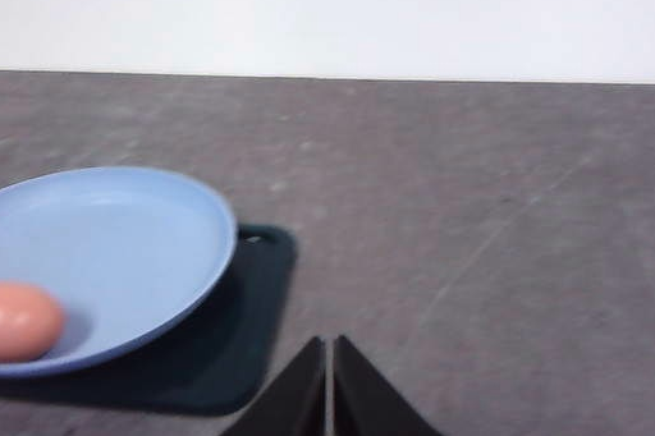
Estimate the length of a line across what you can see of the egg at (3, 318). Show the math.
Actual size ≈ 4.2 cm
Opposite edges: (3, 281), (3, 363)
Apparent size = 363 − 281 = 82 px
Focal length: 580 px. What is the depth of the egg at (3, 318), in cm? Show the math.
Depth = focal length × actual size ÷ apparent size = 580 × 4.2 ÷ 82 = 29.7 cm
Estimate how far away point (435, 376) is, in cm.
31.4
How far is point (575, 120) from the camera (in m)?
0.618
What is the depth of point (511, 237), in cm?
43.0
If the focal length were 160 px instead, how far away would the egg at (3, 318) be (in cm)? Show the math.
Depth = focal length × actual size ÷ apparent size = 160 × 4.2 ÷ 82 = 8.2 cm
